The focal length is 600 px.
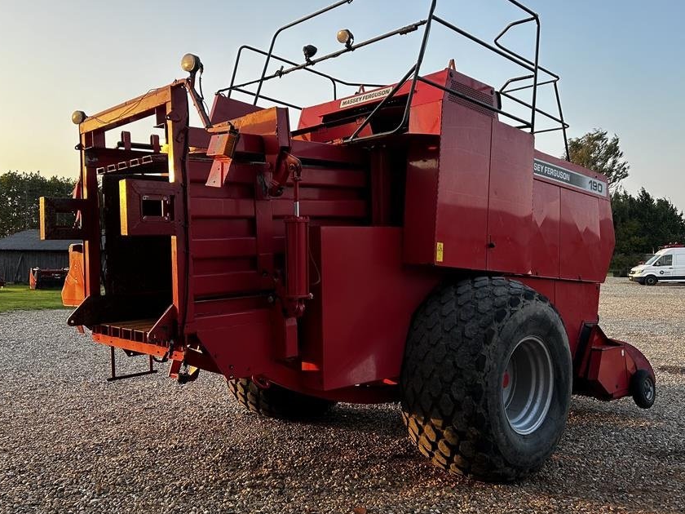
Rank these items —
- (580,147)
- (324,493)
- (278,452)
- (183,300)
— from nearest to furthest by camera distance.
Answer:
(183,300) → (324,493) → (278,452) → (580,147)

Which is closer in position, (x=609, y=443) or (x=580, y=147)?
(x=609, y=443)

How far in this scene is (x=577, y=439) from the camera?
5168 mm

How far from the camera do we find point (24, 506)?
363 centimetres

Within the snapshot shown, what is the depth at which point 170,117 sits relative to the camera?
3.27 metres

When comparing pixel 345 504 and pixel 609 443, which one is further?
pixel 609 443

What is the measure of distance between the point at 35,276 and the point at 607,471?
30.4 metres

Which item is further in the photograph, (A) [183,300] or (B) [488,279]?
(B) [488,279]

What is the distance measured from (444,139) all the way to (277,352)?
1.71 m

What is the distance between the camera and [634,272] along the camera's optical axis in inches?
1330

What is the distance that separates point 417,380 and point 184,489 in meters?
1.67

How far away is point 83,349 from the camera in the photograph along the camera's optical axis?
34.0 ft

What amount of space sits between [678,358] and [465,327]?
7421 millimetres

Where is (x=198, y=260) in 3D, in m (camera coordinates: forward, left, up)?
(3.34, 0.80, -0.02)

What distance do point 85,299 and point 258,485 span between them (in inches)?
67.9

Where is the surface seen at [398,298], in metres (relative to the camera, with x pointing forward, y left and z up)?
(3.96, -0.36, -0.27)

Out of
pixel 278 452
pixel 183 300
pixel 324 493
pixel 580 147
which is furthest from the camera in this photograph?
pixel 580 147

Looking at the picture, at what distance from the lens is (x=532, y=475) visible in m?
4.23

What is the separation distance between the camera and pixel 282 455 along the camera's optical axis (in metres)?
4.57

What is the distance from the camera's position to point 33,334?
40.1 ft

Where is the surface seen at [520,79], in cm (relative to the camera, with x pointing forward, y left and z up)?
(589, -172, 172)

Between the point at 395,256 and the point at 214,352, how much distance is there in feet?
4.41

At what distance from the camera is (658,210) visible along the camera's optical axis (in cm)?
5081
